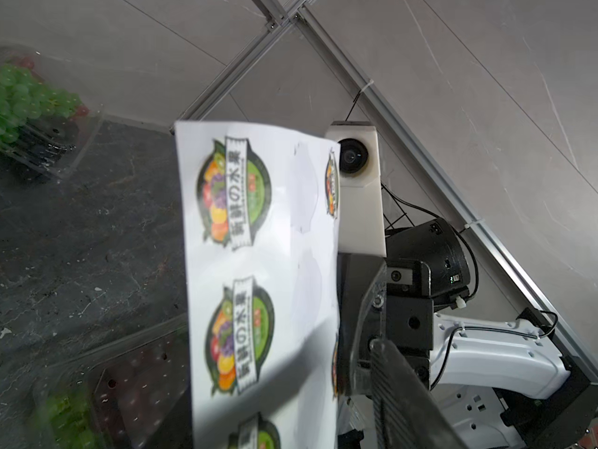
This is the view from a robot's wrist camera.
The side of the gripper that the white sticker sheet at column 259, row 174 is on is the left.
